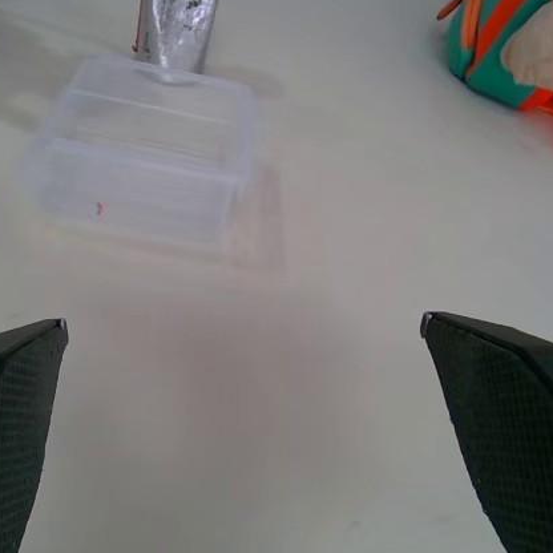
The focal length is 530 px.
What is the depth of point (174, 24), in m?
0.36
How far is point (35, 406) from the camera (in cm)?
8.5
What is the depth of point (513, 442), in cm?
7.4
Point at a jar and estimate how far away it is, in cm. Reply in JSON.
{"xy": [178, 9], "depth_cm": 35.3}
